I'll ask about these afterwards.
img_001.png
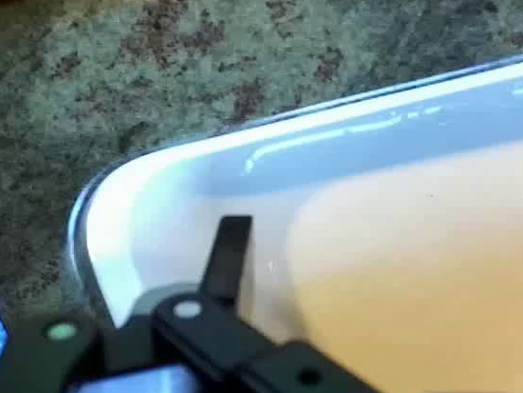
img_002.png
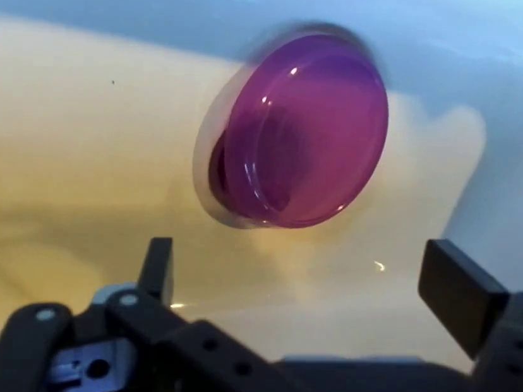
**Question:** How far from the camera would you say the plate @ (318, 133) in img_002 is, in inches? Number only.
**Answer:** 17.2

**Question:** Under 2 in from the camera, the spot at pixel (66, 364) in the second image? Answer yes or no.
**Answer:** no

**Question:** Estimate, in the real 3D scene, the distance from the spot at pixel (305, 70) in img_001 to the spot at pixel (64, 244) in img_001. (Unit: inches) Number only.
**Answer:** 10.4

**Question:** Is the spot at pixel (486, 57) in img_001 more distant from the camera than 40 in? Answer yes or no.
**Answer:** no

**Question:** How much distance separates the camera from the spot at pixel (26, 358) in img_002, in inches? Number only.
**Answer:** 3.4

